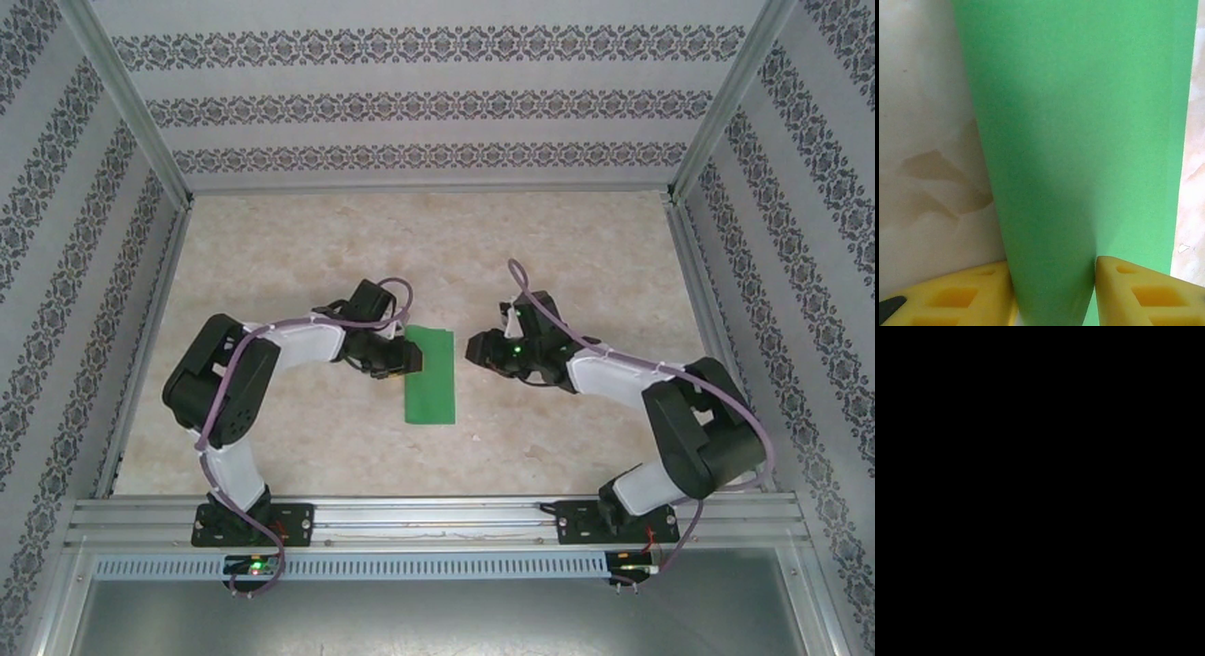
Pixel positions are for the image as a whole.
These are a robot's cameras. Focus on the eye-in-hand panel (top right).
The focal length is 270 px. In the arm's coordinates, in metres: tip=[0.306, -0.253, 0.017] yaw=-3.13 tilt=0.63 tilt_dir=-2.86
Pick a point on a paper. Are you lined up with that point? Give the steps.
Paper: at (1077, 139)
Where the gripper would land if lowered vertically: (1054, 268)
Error right in the picture: about 0.006 m
Error up in the picture: about 0.045 m
Picture right, in the arm's axes = (cos(yaw), sin(yaw)) = (cos(-3.13), sin(-3.13)) = (-1.000, -0.012)
Picture up, in the arm's axes = (-sin(yaw), cos(yaw)) = (0.012, -1.000)
Move = error right * picture right + error up * picture up = 0.006 * (-1.000, -0.012) + 0.045 * (0.012, -1.000) = (-0.005, -0.045) m
Goal = tip + move = (0.306, -0.253) + (-0.005, -0.045) = (0.301, -0.298) m
Length of the move = sqrt((-0.005)^2 + (-0.045)^2) = 0.045 m
Lined up (within 0.02 m)? 0.045 >= 0.02, so no
